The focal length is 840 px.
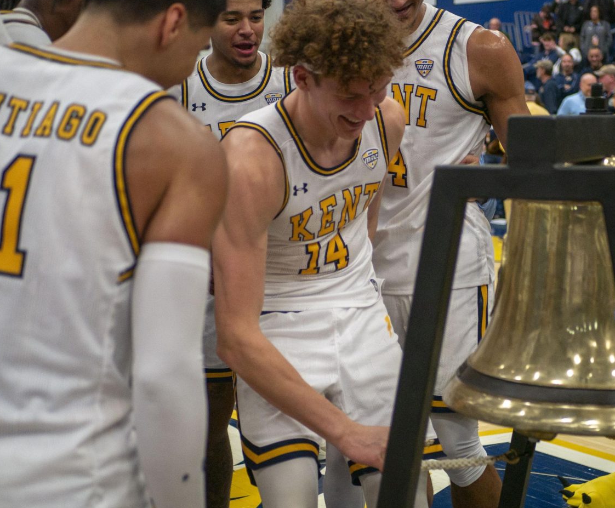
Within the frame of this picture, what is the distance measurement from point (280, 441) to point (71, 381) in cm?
96

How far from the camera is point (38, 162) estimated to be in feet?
4.42

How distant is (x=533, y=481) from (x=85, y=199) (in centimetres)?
304

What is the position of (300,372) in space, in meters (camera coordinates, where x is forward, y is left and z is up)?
(2.26, 0.02, -0.32)

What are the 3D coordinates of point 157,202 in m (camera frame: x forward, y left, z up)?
(1.33, 0.24, 0.08)

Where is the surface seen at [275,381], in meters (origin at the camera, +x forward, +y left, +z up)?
(2.08, 0.08, -0.32)

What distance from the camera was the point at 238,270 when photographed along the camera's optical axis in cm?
213

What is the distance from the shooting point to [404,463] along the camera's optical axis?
129 centimetres

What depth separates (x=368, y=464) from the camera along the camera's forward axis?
1932 mm

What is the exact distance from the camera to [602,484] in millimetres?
3518

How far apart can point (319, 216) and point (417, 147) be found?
0.78 metres

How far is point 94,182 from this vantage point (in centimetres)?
132

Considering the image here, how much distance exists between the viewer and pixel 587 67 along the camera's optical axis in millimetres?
14479

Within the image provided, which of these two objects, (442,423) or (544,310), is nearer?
(544,310)

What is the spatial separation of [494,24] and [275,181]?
14.5 metres

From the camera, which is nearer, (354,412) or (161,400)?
(161,400)

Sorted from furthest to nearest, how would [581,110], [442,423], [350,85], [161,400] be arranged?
[581,110], [442,423], [350,85], [161,400]

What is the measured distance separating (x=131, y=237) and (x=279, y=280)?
1.07 metres

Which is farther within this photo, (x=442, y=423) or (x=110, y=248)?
(x=442, y=423)

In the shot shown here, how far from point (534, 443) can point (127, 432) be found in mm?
890

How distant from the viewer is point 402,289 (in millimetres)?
2985

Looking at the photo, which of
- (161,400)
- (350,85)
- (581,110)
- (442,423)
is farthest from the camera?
(581,110)

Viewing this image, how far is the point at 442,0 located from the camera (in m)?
17.3
